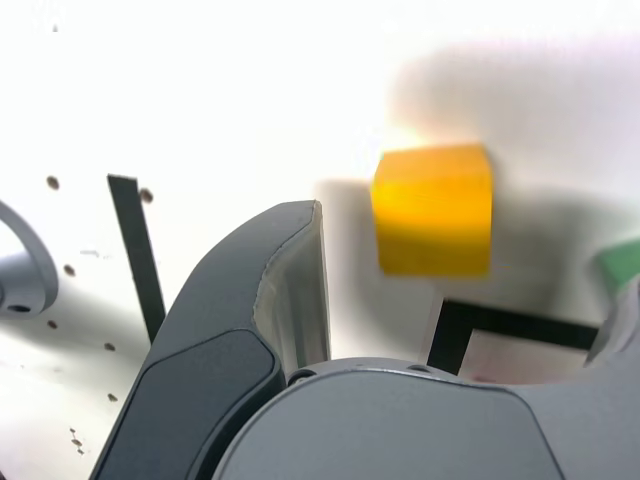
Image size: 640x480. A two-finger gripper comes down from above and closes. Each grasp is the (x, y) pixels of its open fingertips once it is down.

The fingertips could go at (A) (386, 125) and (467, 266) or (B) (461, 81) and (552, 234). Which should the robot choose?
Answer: A

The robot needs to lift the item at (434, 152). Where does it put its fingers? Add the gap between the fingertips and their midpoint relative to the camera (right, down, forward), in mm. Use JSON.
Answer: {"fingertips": [[358, 202], [512, 196]], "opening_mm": 63, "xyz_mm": [48, -17, 165]}

